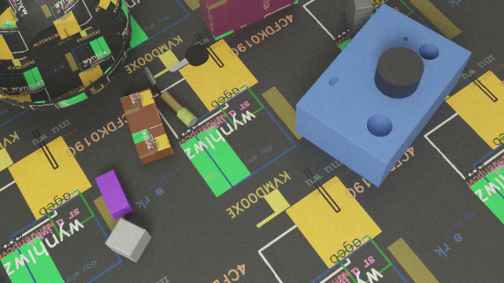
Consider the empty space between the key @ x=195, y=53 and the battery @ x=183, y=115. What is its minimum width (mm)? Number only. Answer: 30
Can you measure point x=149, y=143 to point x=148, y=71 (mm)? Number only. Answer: 103
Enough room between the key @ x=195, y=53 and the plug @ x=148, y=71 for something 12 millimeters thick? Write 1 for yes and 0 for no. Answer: 1
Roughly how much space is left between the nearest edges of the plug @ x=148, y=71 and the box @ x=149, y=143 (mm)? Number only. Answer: 6
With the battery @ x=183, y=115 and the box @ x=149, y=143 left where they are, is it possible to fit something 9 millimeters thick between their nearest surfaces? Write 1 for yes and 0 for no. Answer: 0
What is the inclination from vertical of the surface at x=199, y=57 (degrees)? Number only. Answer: 89
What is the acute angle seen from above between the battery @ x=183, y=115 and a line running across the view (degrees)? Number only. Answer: 45
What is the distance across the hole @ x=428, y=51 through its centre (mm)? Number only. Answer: 21
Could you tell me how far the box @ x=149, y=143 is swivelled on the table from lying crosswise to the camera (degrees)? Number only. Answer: 69
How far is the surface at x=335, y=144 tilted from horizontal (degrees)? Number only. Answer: 90
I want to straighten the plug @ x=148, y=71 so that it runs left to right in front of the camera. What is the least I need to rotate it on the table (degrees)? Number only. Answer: 61
